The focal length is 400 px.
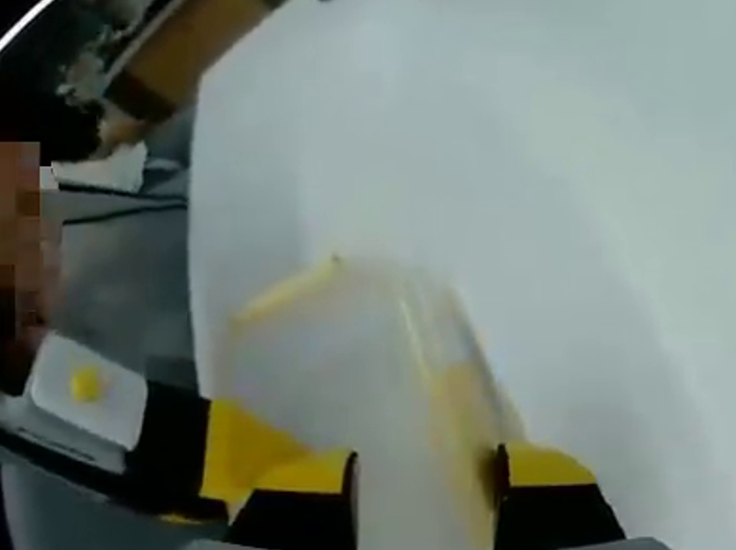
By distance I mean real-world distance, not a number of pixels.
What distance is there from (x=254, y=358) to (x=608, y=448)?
232 mm

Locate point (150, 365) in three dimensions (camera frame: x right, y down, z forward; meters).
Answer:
(-0.193, 0.080, 0.309)

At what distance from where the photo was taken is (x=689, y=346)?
13.6 cm

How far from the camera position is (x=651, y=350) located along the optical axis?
0.481 feet

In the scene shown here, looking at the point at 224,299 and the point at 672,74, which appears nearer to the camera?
the point at 672,74

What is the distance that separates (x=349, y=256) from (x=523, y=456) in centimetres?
18.6

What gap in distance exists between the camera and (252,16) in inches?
62.53

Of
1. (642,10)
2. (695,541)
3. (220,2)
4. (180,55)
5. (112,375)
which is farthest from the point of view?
(180,55)

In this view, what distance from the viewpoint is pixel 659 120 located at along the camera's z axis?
0.170 metres

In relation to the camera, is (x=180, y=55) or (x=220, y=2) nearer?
(x=220, y=2)

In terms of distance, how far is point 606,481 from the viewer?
14.0cm

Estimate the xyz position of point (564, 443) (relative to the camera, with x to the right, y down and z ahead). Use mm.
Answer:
(88, 79, 157)

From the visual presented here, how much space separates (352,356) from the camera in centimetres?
23.4

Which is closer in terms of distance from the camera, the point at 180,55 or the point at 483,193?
the point at 483,193

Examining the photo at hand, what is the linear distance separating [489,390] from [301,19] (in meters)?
0.480

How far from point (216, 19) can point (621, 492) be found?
6.920 feet

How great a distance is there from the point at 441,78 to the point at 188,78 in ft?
6.600

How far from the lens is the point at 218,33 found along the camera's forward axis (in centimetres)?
160.3

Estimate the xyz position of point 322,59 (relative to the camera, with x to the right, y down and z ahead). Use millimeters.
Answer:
(-52, -217, 363)

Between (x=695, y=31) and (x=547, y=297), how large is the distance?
22.4 cm

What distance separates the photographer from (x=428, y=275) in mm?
223

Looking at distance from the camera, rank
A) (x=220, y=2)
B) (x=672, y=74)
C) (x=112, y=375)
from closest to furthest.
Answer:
(x=112, y=375) → (x=672, y=74) → (x=220, y=2)

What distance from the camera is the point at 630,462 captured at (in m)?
0.136
